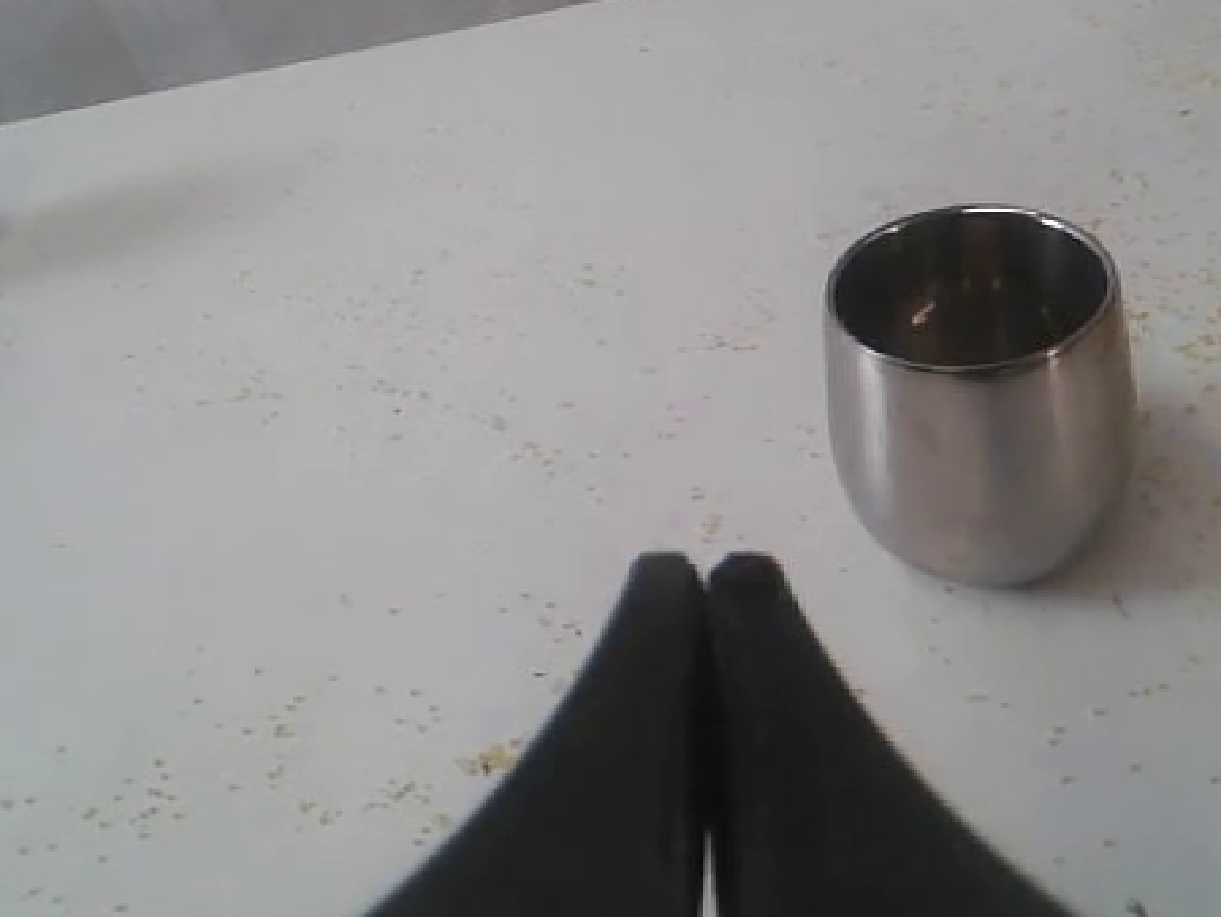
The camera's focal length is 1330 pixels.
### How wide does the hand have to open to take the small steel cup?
69 millimeters

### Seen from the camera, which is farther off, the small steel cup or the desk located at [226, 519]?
the desk

